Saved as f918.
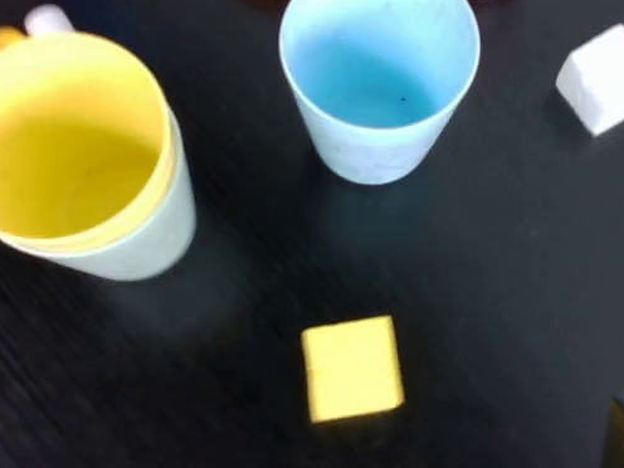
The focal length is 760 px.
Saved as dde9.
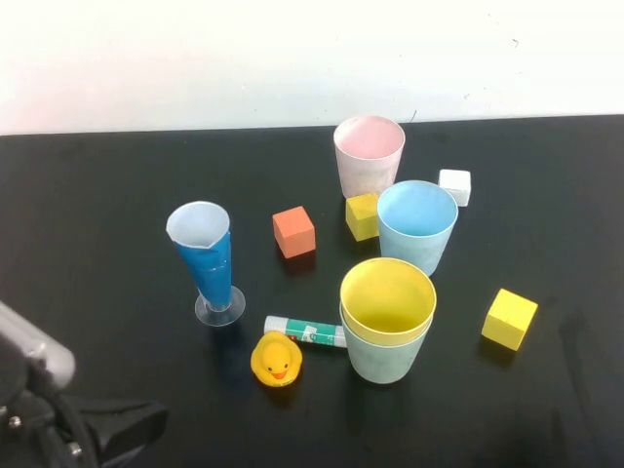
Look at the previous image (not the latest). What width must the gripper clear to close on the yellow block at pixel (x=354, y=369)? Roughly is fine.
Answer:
roughly 4 centimeters
